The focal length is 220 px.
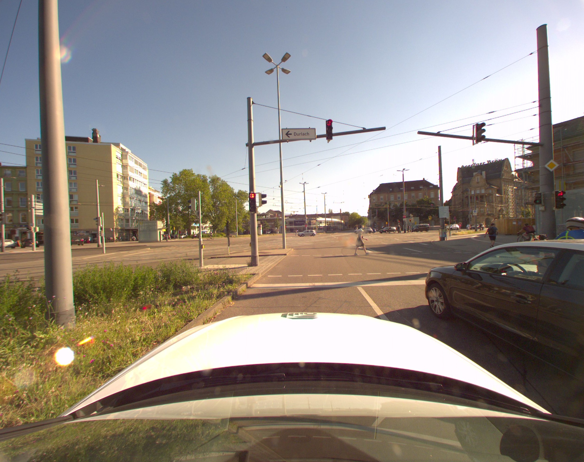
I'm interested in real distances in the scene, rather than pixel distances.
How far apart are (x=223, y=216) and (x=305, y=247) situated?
57.8m

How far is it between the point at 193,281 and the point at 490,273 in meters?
6.37

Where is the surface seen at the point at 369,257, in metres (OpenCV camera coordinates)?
(4.00, 1.50, 11.84)

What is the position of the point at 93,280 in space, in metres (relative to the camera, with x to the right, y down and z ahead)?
(-4.40, 1.09, 4.74)

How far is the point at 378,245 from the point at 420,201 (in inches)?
2695

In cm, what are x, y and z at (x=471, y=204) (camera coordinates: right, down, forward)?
(6433, -919, 7995)

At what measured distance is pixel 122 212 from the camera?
182 feet

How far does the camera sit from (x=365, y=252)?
13455 millimetres

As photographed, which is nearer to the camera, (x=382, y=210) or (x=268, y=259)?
(x=268, y=259)

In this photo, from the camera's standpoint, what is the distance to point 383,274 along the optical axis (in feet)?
24.2

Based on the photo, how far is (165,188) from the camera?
62495mm

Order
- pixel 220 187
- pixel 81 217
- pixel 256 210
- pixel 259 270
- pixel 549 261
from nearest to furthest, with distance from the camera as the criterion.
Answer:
pixel 549 261
pixel 259 270
pixel 256 210
pixel 81 217
pixel 220 187

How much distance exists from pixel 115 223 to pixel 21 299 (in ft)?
204

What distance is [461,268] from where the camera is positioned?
3.17m

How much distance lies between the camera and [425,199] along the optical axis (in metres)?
76.1

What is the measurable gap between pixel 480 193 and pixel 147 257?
99337 millimetres

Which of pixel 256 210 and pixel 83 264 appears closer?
pixel 256 210

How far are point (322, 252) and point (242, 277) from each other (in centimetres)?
928

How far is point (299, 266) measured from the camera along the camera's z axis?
30.2 feet

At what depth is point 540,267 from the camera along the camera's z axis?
7.40 ft

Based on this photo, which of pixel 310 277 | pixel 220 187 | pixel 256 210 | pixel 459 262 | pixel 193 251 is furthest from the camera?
pixel 220 187

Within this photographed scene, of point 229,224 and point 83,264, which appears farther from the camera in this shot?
point 229,224

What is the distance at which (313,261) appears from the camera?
10.6 meters
